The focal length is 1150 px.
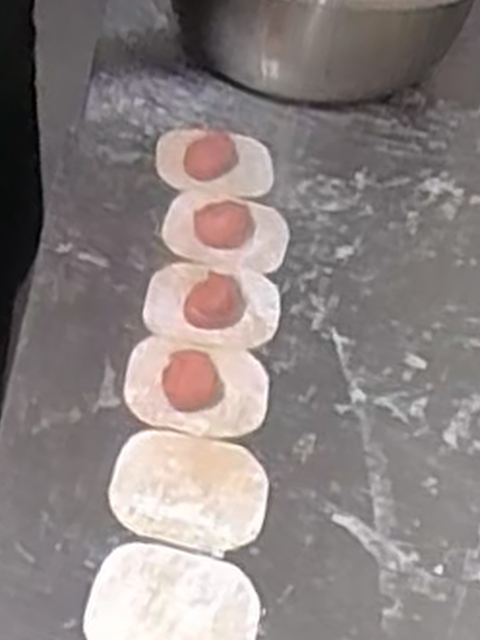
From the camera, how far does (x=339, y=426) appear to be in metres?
0.672

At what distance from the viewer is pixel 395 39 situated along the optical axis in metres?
0.842

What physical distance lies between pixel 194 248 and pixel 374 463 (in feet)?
0.651

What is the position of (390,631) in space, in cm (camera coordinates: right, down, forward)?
(7.5, 15.6, 57.4)

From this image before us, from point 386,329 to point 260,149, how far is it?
0.196 meters

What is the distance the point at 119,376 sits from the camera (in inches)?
26.54

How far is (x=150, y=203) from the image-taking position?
0.795 m

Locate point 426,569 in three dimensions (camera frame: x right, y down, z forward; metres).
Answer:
(0.098, 0.132, 0.603)

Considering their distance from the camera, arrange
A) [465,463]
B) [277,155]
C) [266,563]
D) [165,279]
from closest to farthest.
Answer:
[266,563]
[465,463]
[165,279]
[277,155]

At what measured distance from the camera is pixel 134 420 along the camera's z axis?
2.160 feet

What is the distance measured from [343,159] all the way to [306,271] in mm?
130

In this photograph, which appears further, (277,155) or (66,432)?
(277,155)

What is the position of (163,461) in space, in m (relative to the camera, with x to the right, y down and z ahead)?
(-0.043, 0.079, 0.639)

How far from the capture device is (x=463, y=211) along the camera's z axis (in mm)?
826

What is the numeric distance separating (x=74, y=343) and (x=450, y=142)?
1.162 ft

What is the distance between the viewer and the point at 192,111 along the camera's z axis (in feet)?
2.961

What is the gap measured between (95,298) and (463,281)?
248 millimetres

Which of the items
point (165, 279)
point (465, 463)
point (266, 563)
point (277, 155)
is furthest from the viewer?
point (277, 155)

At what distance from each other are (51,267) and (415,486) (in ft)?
0.901

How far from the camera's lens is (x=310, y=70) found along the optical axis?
88.3 cm

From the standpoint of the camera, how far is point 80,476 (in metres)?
0.619
